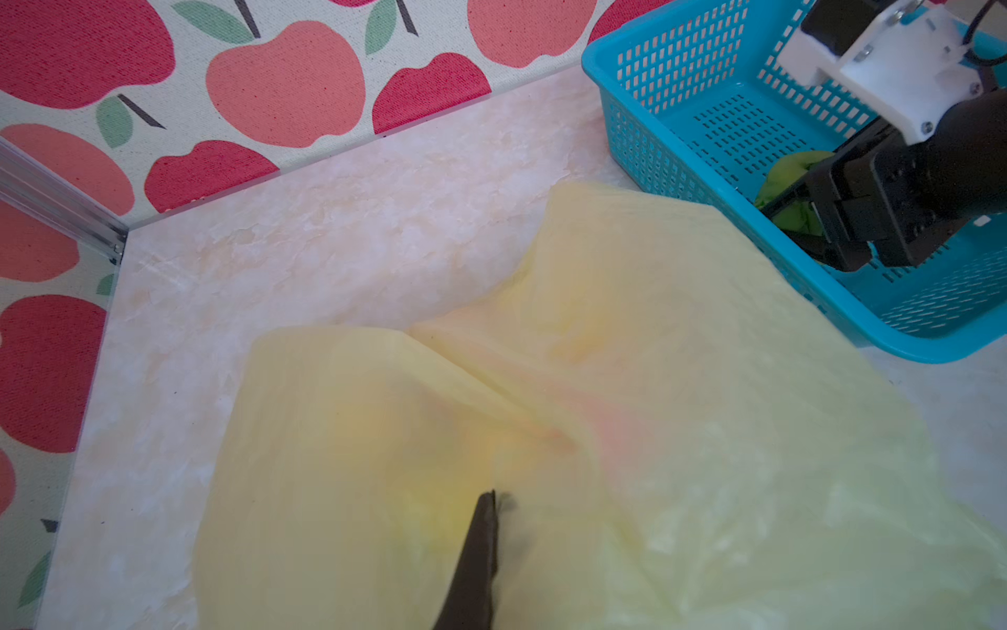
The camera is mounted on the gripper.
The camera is 12.5 inches above the table.
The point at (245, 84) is 3.6 inches above the table.
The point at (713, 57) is 1.9 inches above the table.
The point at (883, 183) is 5.9 inches above the table.
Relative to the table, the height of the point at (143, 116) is 3.8 inches.
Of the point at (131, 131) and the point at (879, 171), the point at (131, 131) is lower.
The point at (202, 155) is 1.3 inches above the table.
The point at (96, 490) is 0.0 inches above the table.
